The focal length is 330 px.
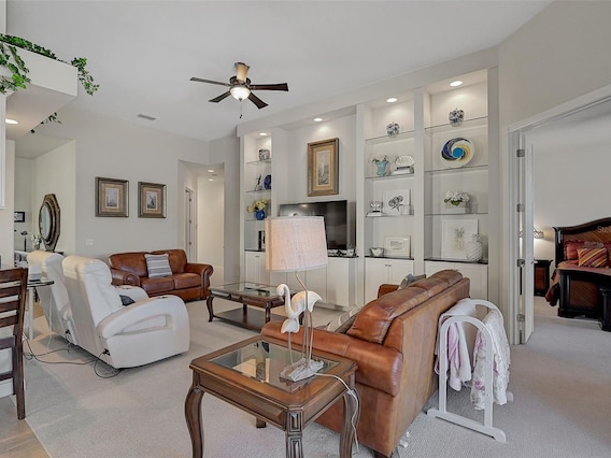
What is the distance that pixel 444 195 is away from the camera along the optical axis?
437cm

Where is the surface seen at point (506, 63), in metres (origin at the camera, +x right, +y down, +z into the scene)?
(2.11, -1.74, 3.55)

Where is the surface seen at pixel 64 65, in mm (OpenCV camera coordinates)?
(-1937, -1316, 2542)

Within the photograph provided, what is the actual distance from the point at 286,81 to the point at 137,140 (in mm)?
3263

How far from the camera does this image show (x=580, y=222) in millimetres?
6060

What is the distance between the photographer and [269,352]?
1735 millimetres

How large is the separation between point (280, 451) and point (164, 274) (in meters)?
4.25

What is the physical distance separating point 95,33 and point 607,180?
25.5 ft

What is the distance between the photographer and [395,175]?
4.62 metres

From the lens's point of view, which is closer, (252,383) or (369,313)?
(252,383)

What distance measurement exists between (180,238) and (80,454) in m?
5.52

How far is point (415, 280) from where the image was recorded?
9.65ft

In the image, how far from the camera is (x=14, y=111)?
284 cm

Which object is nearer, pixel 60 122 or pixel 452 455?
pixel 452 455

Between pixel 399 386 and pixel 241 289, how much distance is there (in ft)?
9.76

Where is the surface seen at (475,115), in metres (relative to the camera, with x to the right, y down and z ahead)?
(2.13, -1.42, 4.19)

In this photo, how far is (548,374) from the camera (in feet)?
9.46

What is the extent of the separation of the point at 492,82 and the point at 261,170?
3845 millimetres

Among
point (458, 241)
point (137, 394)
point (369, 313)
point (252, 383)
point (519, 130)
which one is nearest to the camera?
point (252, 383)

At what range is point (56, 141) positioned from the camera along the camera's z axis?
5211 mm

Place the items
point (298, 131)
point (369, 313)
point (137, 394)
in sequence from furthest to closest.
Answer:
1. point (298, 131)
2. point (137, 394)
3. point (369, 313)

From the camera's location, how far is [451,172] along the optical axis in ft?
14.1
